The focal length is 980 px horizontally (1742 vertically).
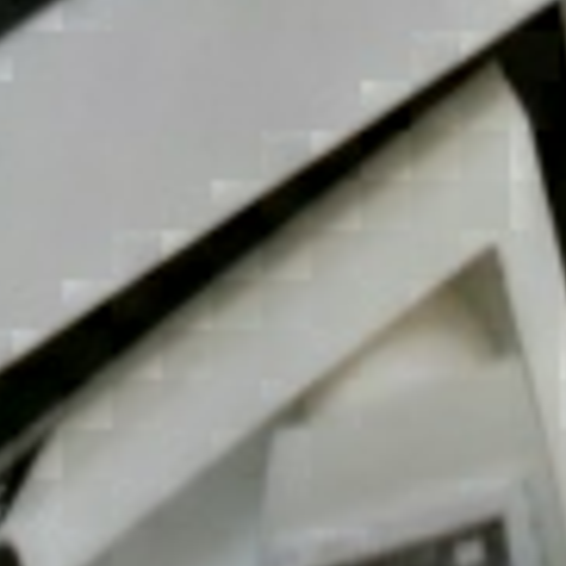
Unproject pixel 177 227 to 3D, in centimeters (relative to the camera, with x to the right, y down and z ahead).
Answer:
(-1.2, -0.4, 11.7)

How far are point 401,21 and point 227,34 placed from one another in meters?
0.020

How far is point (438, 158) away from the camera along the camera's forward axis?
116 mm

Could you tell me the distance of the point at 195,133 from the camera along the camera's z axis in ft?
0.376

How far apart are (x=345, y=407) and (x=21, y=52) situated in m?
0.046

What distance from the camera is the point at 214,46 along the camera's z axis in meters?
0.113

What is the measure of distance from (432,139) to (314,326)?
19mm

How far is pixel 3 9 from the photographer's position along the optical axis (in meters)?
0.143

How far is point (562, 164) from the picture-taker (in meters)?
0.133

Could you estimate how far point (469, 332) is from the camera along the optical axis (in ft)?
0.410

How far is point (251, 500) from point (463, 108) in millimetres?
50

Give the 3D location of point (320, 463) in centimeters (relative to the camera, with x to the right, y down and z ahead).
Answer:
(0.5, 1.2, 12.2)

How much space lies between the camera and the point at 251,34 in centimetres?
11.2

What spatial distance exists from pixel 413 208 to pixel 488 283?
14 millimetres

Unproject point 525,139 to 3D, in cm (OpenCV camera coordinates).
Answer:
(2.9, -0.9, 11.4)

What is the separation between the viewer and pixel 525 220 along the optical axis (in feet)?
0.378

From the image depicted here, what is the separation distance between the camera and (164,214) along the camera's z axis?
116 millimetres
